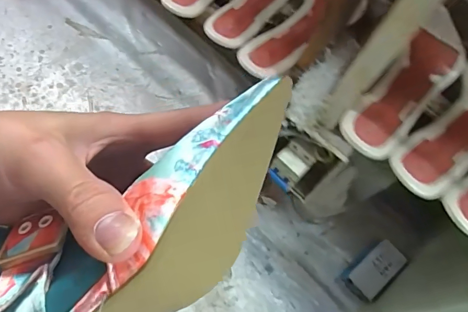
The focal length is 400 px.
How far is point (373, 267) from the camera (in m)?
0.659
